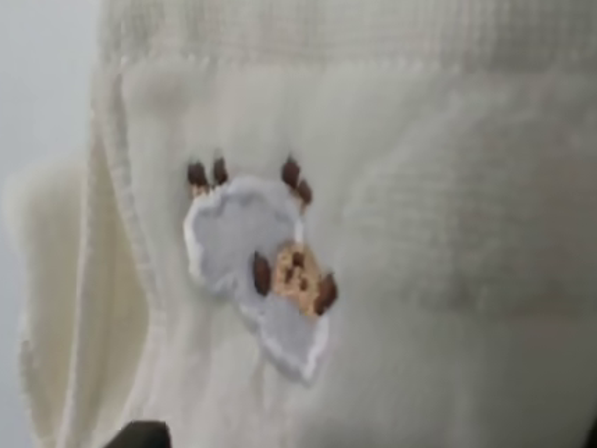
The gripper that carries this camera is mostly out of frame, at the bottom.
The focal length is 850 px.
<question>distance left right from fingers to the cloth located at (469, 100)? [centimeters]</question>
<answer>1.3 cm right to line up with the cloth located at (469, 100).</answer>
